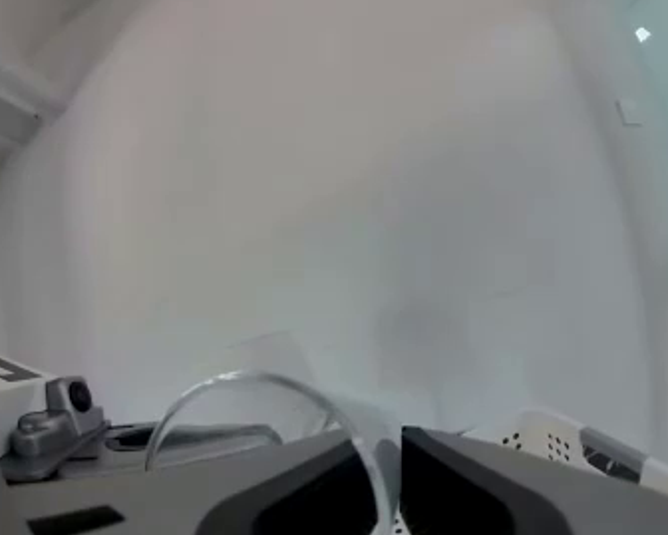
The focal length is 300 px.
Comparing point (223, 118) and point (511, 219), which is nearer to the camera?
point (511, 219)

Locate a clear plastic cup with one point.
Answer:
[253,406]

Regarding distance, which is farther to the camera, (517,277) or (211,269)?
(211,269)

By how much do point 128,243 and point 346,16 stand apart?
2.926 feet

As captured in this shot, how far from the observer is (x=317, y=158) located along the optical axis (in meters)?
0.731

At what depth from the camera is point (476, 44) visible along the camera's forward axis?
682mm

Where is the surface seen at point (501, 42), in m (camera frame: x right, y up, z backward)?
(0.450, 0.668, -0.669)

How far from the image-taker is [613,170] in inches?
23.34

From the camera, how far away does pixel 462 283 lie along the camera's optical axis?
653mm

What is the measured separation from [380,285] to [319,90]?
0.533m

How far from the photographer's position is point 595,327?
584 millimetres

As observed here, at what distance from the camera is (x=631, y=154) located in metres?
0.582

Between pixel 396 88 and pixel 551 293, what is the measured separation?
0.663 metres

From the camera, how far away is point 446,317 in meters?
0.654

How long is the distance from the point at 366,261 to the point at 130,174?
2.445 feet

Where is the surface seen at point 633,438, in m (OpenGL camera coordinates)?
(0.855, -0.514, -0.529)

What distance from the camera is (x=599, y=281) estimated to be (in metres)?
0.589
